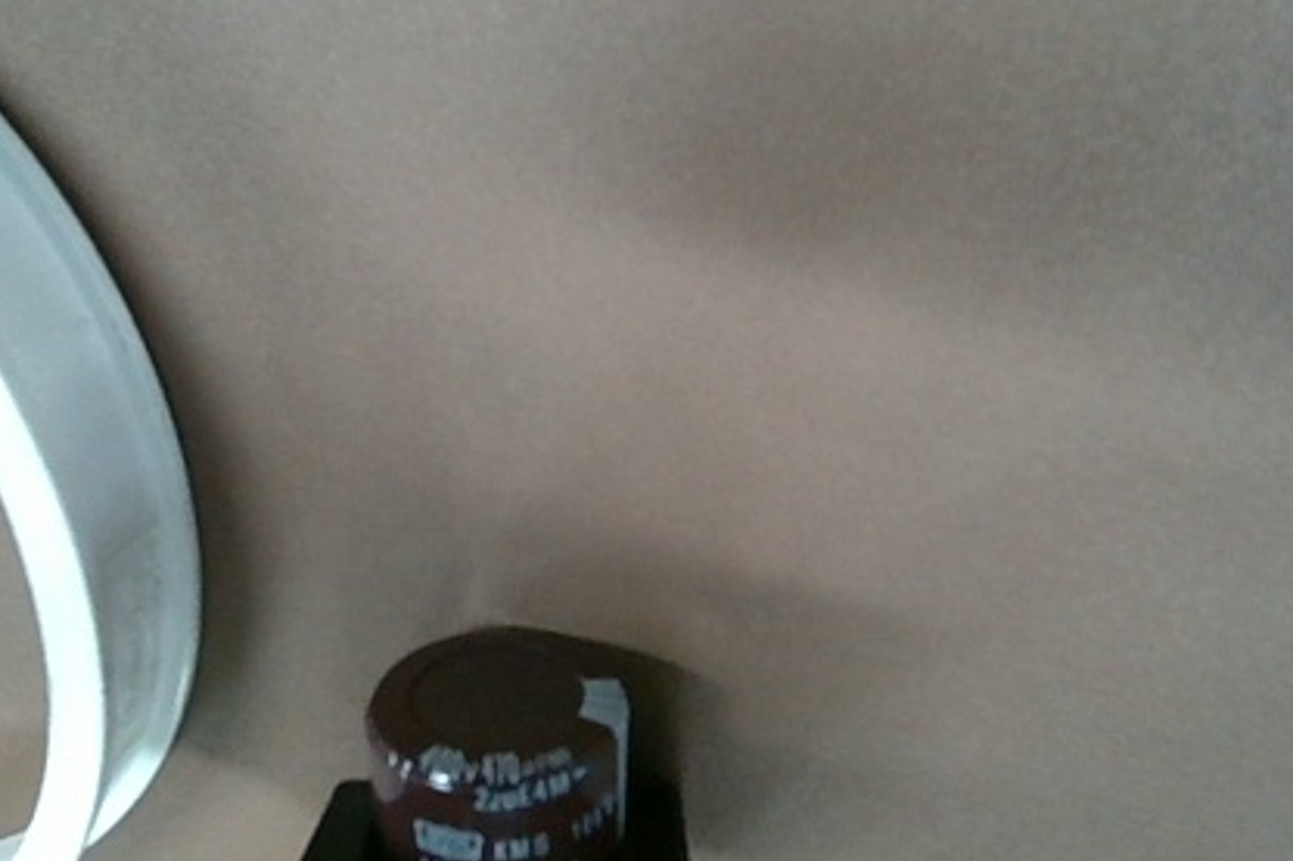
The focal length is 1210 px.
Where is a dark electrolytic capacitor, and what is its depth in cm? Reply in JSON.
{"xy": [495, 735], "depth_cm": 13.3}
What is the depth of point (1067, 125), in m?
0.112
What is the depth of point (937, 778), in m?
0.146
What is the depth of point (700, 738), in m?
0.152
